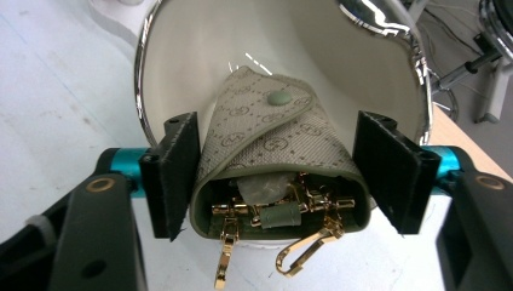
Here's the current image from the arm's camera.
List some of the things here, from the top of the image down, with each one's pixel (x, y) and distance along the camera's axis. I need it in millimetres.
- white bowl: [356, 56]; 119 mm
- white plastic object: [255, 189]; 102 mm
- gold metal clasp: [333, 229]; 103 mm

